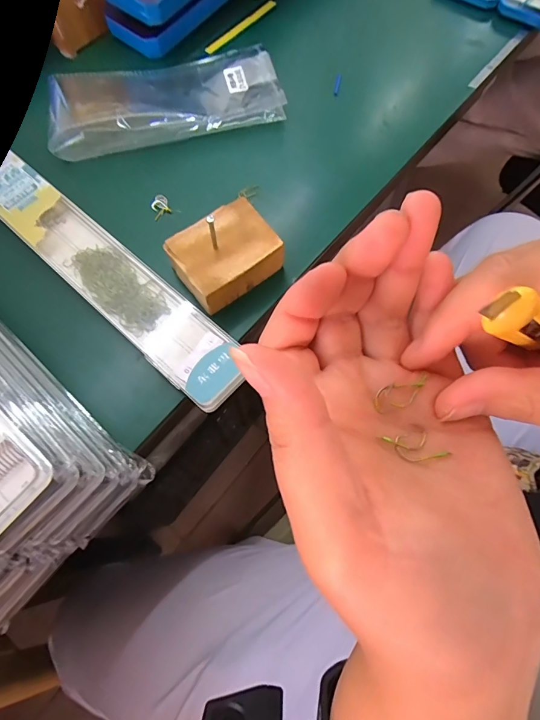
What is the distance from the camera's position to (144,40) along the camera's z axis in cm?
46.4

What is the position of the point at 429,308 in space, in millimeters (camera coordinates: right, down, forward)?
(57, -18, 144)

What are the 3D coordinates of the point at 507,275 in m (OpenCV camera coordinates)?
(0.072, -0.026, 0.122)

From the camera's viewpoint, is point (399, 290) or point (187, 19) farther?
point (187, 19)

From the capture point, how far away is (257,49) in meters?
0.47

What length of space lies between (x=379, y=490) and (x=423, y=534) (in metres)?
0.01

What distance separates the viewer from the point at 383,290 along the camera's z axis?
14.0cm

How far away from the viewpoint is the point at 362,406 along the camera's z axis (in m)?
0.13

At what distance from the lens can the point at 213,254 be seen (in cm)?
33.7

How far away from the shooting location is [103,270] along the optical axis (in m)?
0.36

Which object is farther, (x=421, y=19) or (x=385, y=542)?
(x=421, y=19)

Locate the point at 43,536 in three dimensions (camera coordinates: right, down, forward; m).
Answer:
(-0.125, 0.097, 0.222)

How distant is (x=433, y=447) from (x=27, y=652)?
67.4 cm

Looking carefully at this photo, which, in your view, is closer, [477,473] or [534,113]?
[477,473]

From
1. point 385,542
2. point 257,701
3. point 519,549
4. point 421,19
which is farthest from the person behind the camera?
point 421,19

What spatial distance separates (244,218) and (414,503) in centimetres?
29.6

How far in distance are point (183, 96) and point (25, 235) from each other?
0.738ft

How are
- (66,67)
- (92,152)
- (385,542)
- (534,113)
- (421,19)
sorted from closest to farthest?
1. (385,542)
2. (92,152)
3. (66,67)
4. (421,19)
5. (534,113)

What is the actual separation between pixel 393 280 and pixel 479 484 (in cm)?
7.2

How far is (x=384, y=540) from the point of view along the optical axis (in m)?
0.10

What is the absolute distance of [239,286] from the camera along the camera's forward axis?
34.6 cm

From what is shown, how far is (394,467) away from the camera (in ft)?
0.41
